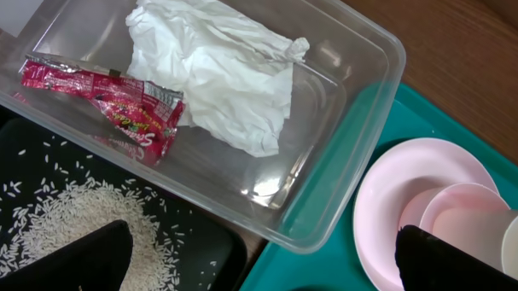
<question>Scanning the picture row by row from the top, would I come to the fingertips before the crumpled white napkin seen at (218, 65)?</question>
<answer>No.</answer>
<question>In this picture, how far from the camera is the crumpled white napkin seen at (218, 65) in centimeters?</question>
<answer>27.4 cm.</answer>
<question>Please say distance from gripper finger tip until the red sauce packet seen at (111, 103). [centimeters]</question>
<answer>22.5 cm.</answer>
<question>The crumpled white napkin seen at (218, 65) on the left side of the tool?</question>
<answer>Yes.</answer>
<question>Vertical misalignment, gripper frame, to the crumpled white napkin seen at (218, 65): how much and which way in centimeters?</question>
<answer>Up by 1.7 cm.</answer>
